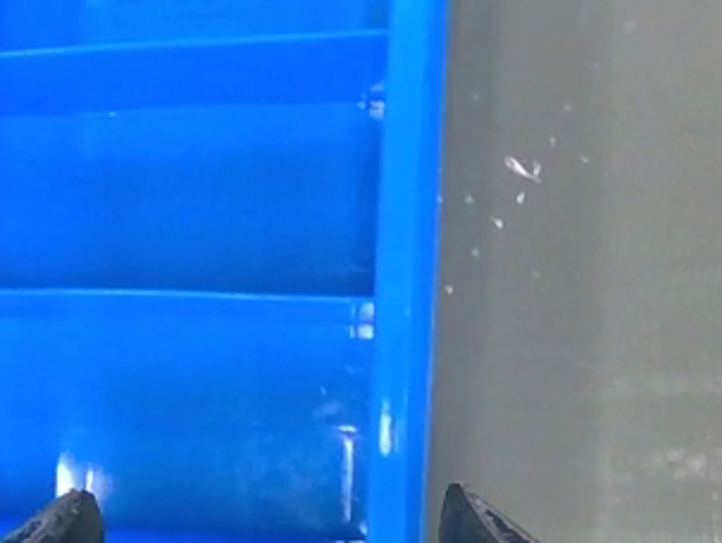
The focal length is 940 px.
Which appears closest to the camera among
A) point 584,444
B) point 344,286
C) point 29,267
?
point 584,444

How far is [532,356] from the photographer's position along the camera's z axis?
331 millimetres

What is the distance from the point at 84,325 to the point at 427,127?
0.158 metres

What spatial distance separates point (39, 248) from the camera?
1.208 ft

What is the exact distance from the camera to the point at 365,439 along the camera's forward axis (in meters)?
0.333

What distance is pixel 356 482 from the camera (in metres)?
0.331

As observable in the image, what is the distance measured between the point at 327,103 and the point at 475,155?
0.058 meters

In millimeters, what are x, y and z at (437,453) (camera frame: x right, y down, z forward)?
(27, 65, 331)

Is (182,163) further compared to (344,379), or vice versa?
(182,163)

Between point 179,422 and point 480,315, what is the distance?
0.118m

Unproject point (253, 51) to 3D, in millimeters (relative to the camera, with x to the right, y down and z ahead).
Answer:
(-36, -72, 316)

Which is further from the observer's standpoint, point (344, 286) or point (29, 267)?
point (29, 267)

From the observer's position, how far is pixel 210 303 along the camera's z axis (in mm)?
310

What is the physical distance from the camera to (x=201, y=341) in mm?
350

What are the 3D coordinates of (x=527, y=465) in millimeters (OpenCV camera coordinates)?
(58, 68, 325)

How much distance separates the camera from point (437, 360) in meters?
0.336

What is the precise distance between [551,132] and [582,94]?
0.017 metres

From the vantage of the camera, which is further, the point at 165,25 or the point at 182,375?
the point at 165,25

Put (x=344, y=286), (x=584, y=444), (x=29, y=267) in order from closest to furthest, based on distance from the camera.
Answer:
1. (x=584, y=444)
2. (x=344, y=286)
3. (x=29, y=267)

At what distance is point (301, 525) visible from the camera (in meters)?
0.331

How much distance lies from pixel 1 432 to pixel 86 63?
0.147 metres

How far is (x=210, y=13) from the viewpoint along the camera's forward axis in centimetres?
37.4

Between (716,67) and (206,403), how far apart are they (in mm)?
215
